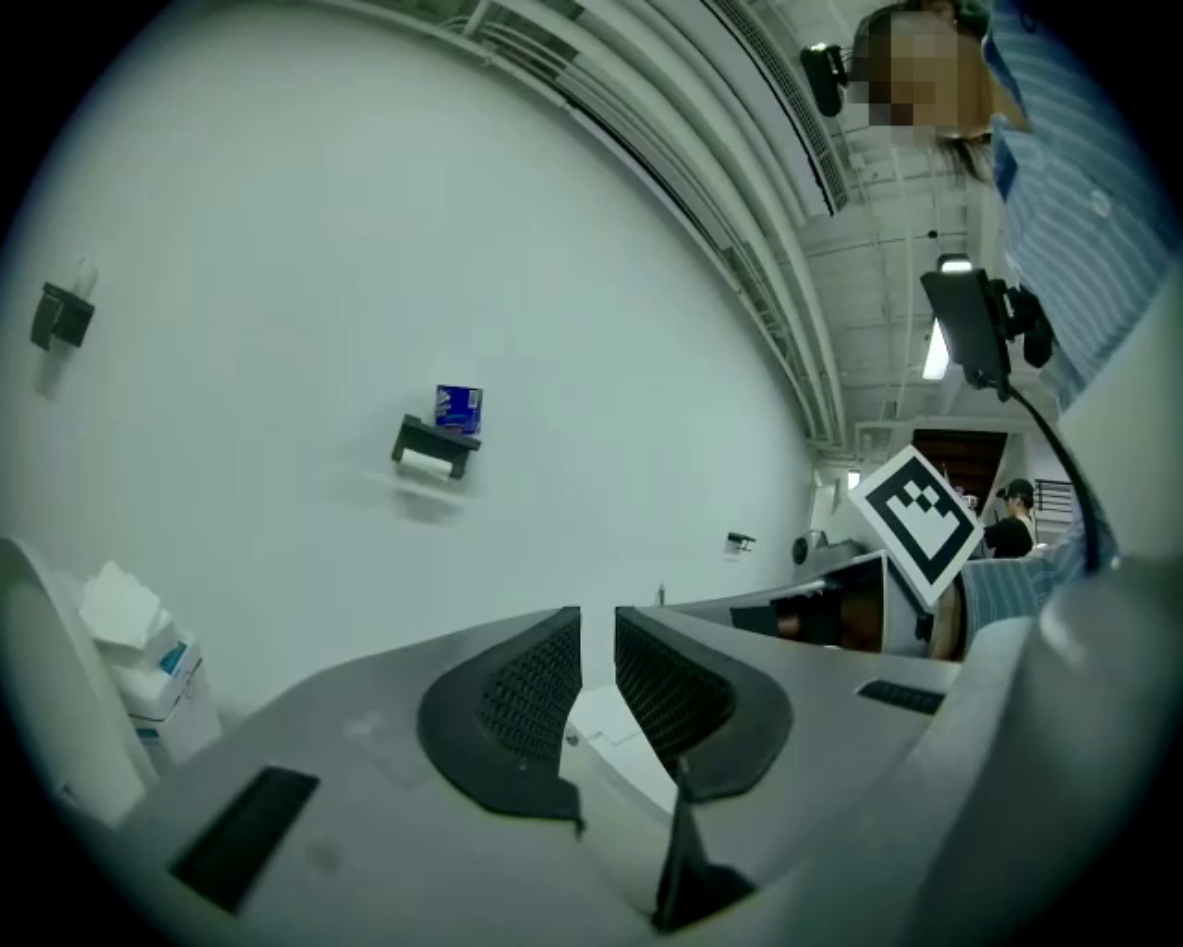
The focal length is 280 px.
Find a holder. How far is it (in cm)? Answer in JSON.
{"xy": [439, 448], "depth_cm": 60.9}
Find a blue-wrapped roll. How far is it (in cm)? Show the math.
Position in the image: (457, 409)
Edges: (456, 431), (459, 386)
Size in pixels = √((459 − 456)² + (431 − 386)²) = 45 px
Physical size ≈ 9.3 cm
Depth = focal length × physical size ÷ size in pixels = 280 × 9.3 ÷ 45 = 57.9 cm
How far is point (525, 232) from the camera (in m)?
0.69
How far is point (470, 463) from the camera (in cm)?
66.2
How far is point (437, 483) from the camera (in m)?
0.61
